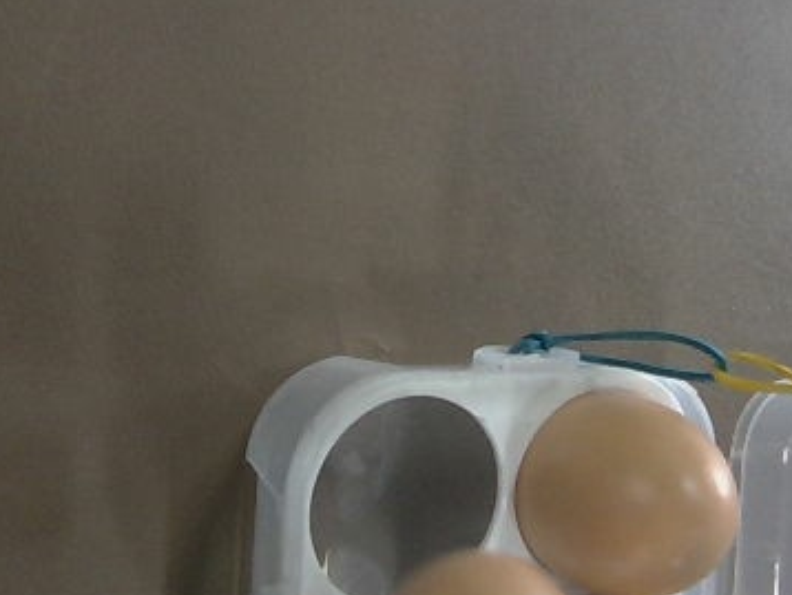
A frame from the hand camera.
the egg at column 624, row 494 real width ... 46 mm
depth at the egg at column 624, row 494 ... 207 mm
